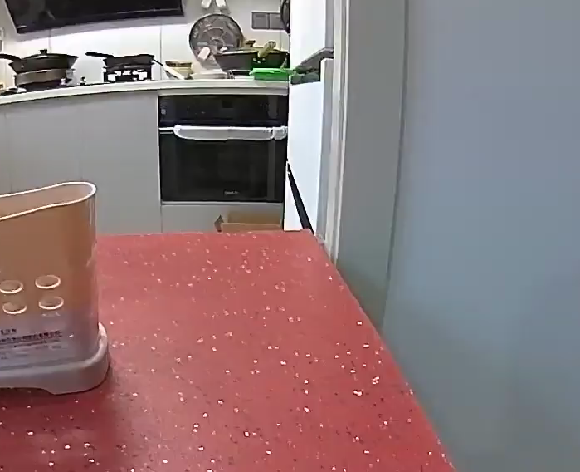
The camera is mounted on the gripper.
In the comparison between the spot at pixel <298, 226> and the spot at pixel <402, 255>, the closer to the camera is the spot at pixel <402, 255>.
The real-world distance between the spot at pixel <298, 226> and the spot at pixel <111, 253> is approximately 567 mm.
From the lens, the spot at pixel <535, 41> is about 514 mm away.
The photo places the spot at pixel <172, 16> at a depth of 2373 mm.
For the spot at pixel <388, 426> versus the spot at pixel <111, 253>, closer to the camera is the spot at pixel <388, 426>.
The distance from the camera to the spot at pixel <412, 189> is 592 mm.
